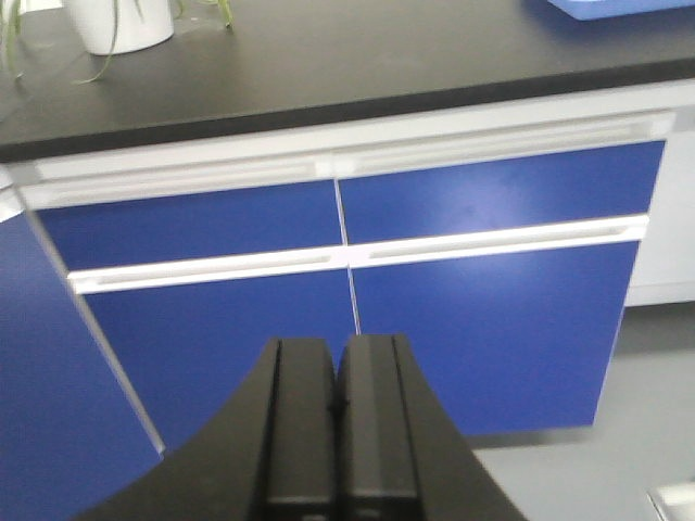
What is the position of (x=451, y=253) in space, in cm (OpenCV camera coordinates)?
(15.2, 2.0, 70.8)

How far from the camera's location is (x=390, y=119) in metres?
0.579

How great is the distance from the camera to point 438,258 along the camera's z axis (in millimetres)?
716

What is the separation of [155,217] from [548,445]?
2.862ft

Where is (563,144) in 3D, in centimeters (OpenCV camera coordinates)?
(25.6, -10.6, 61.1)

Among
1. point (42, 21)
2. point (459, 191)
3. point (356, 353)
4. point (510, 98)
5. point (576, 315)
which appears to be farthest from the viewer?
point (42, 21)

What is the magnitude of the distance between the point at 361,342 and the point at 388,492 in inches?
1.59

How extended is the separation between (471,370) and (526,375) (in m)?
0.089

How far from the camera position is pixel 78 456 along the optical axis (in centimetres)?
84.6

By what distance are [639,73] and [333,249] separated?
38.7cm

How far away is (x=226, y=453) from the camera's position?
7.5 centimetres

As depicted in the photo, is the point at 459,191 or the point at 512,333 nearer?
the point at 459,191

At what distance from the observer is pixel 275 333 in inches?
31.75

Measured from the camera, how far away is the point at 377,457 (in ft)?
0.259

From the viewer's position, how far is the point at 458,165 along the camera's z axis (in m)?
0.632

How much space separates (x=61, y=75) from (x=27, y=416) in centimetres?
49.0

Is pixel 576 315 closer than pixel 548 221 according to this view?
No

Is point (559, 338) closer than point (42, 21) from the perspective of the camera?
Yes

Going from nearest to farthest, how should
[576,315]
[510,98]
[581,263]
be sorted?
[510,98] < [581,263] < [576,315]

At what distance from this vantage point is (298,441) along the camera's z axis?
85 millimetres

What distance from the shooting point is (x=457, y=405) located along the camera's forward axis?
0.912 m

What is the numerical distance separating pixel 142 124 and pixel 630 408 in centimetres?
107.5

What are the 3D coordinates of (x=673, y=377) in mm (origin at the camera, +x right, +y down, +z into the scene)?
(717, 295, 1152)
